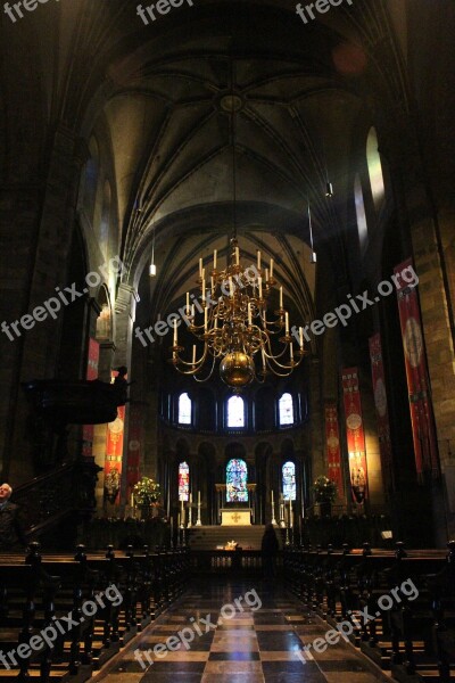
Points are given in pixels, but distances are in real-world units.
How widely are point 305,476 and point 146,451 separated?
30.9ft

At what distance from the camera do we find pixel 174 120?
1841 centimetres

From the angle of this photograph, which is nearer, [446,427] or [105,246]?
[446,427]

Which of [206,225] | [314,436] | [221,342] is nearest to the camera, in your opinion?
[221,342]

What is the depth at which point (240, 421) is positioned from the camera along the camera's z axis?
35.3 metres

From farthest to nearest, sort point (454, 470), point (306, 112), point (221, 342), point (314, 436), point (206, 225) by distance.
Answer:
point (314, 436), point (206, 225), point (306, 112), point (221, 342), point (454, 470)

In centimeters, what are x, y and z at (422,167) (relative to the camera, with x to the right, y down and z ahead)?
(411, -365, 1148)

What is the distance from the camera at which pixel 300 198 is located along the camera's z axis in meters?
21.0

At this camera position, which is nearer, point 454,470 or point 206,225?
point 454,470

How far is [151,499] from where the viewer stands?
62.5 feet

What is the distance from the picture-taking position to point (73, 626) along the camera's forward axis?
159 inches

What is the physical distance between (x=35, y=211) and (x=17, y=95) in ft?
10.4

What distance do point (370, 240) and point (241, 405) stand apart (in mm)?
20182

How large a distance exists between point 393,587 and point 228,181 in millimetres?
19179

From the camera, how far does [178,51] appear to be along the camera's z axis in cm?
1527

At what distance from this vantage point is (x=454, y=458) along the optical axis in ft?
31.2

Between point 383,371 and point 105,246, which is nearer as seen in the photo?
point 383,371

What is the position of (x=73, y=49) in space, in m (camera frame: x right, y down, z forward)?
(-3.65, -6.91, 12.91)

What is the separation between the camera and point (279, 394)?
113ft

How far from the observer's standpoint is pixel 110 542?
15344 mm

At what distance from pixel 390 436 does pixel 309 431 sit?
15.2 m

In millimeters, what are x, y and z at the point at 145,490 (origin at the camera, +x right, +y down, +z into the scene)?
(-2867, 5161, 18953)

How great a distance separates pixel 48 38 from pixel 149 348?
17.5 metres
